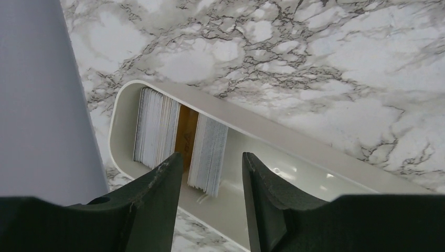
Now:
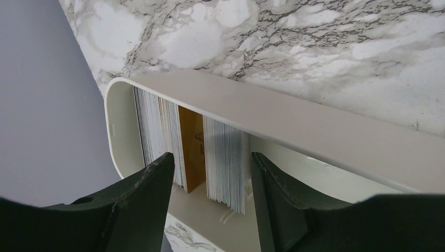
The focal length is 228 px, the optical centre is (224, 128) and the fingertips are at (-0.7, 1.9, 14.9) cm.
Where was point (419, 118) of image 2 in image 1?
[332, 140]
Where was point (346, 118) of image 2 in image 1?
[292, 134]
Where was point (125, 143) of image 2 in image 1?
[122, 133]
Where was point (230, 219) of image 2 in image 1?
[204, 200]
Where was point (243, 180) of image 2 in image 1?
[220, 171]
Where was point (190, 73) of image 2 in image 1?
[184, 87]
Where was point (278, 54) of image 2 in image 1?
[253, 86]
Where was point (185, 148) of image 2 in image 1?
[177, 144]
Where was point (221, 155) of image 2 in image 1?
[206, 151]
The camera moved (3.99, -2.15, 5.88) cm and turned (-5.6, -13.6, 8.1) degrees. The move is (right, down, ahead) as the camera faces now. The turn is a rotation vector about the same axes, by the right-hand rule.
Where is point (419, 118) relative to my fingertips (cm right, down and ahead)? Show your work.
Same point in image 1: (332, 140)
Lens distortion: small
Without the rotation = (332, 140) rotated by (5.6, 13.6, -8.1) degrees = (408, 96)
Disparity in y = 96 − 118 = -22 px
Pixels from centre = 96 − 128 = -32 px
Depth = (focal length × move down − pixels from centre × move ahead) / disparity = (228 × (-2.15) − (-32) × 5.88) / (-22) = (-490.2 − (-188.16)) / (-22) = -302.04 / (-22) = 13.7 cm
Right of the camera = (x − centre x) × depth / focal length = (419 − 224) × 13.7 / 228 = 11.7 cm
Down from the camera = (y − centre y) × depth / focal length = (118 − 128) × 13.7 / 228 = -0.6 cm
Offset = (right, down, depth) − fingertips = (11.7, -0.6, 13.7) − (-0.7, 1.9, 14.9) = (12.4, -2.5, -1.2) cm
Between the fingers? no
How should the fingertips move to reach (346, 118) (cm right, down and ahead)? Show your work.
Same point in image 1: (292, 134)
Lens distortion: small
Without the rotation = (292, 134) rotated by (5.6, 13.6, -8.1) degrees = (356, 96)
Disparity in y = 96 − 118 = -22 px
Pixels from centre = 96 − 128 = -32 px
Depth = (focal length × move down − pixels from centre × move ahead) / disparity = (228 × (-2.15) − (-32) × 5.88) / (-22) = (-490.2 − (-188.16)) / (-22) = -302.04 / (-22) = 13.7 cm
Right of the camera = (x − centre x) × depth / focal length = (346 − 224) × 13.7 / 228 = 7.3 cm
Down from the camera = (y − centre y) × depth / focal length = (118 − 128) × 13.7 / 228 = -0.6 cm
Offset = (right, down, depth) − fingertips = (7.3, -0.6, 13.7) − (-0.7, 1.9, 14.9) = (8.0, -2.5, -1.2) cm
Between the fingers? no
